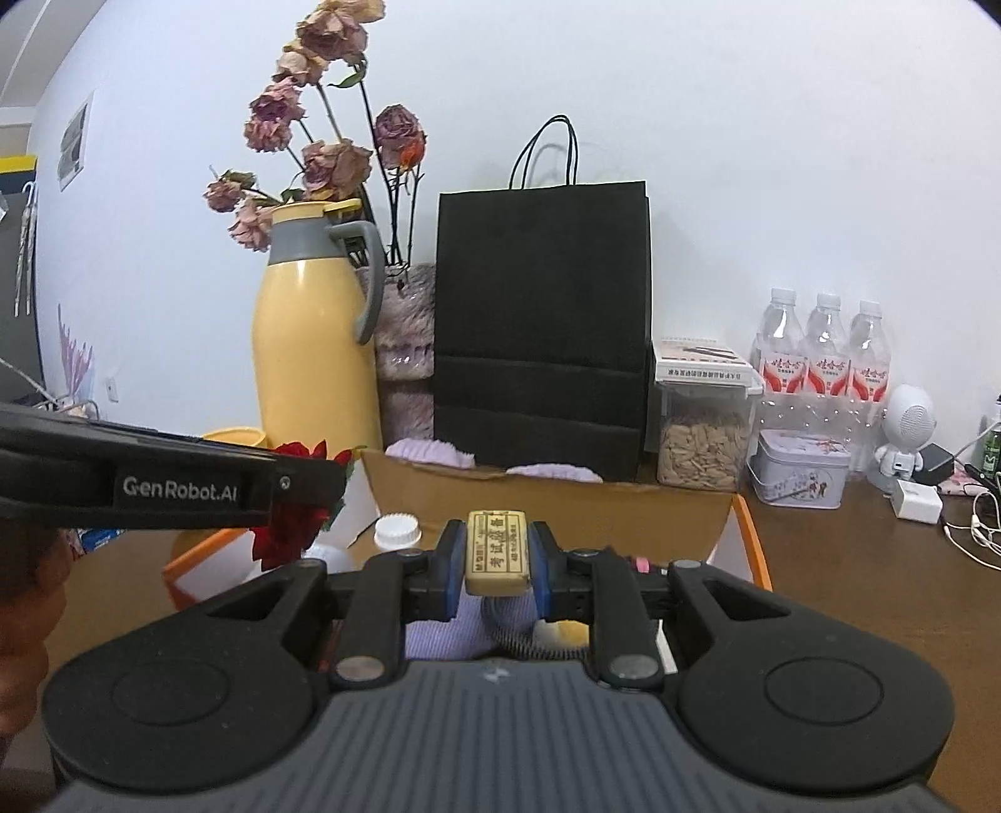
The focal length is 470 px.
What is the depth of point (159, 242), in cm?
88.5
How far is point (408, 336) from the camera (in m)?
0.563
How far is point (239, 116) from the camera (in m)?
0.698
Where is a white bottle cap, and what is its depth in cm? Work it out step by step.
Location: (398, 531)
Edges: (374, 533), (420, 529)
Apparent size = √((420 − 374)² + (533 − 529)²) = 46 px
True size ≈ 3.9 cm
Depth = focal length × true size / apparent size = 470 × 3.9 / 46 = 39.8 cm
